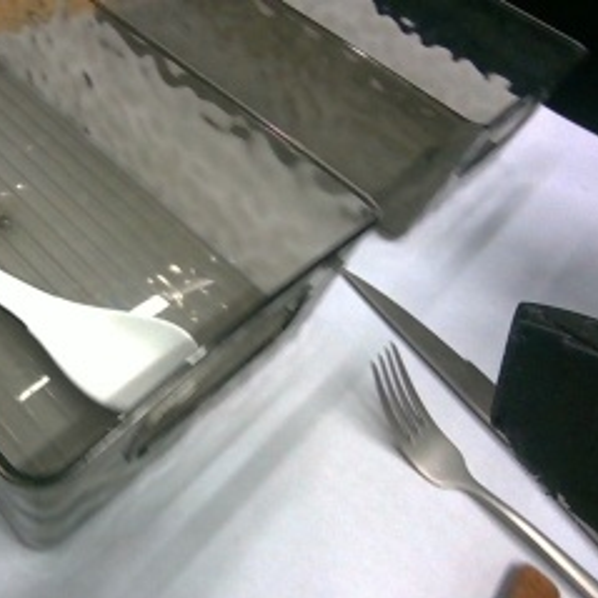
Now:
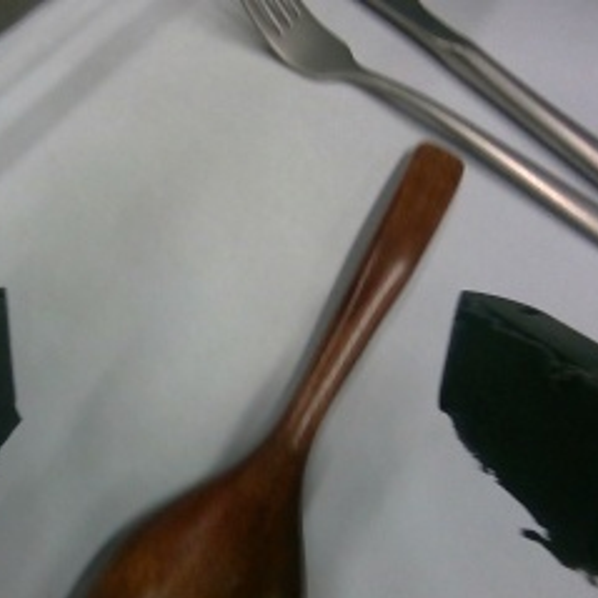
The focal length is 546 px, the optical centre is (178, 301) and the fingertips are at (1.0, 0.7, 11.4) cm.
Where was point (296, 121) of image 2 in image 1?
[422, 525]
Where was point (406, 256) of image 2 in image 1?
out of view
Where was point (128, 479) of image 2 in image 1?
out of view
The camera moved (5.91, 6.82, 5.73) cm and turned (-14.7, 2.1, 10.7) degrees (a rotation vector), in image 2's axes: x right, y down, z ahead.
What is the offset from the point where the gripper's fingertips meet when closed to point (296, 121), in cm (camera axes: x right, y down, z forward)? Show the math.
In image 1: (422, 525)
Lens distortion: small
With the camera's turn undone = (422, 525) rotated by (14.7, -2.1, -10.7) degrees = (407, 330)
Shift in y = 330 - 121 = 209 px
Pixels from centre = 330 - 301 = 29 px
Depth = (focal length * move down - pixels from centre * move ahead) / shift = (546 * 6.82 - 29 * 5.73) / 209 = (3723.72 - 166.17) / 209 = 3557.55 / 209 = 17.0 cm
Right of the camera = (x - centre x) * depth / focal length = (296 - 178) * 17.0 / 546 = 3.7 cm
Down from the camera = (y - centre y) * depth / focal length = (121 - 301) * 17.0 / 546 = -5.6 cm
Offset = (right, down, depth) - fingertips = (3.7, -5.6, 17.0) - (1.0, 0.7, 11.4) = (2.7, -6.3, 5.6) cm
If I closed now, would that point be between the fingertips? no
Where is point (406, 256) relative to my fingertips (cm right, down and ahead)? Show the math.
In image 1: out of view, so can't triangulate
Depth: about 14.5 cm
Right of the camera = (x - centre x) * depth / focal length = (406 - 178) * 14.5 / 546 = 6.1 cm
Down from the camera = (y - centre y) * depth / focal length = (256 - 301) * 14.5 / 546 = -1.2 cm
Offset = (right, down, depth) - fingertips = (6.1, -1.2, 14.5) - (1.0, 0.7, 11.4) = (5.1, -1.9, 3.1) cm
If I closed now, would that point be between the fingertips? no
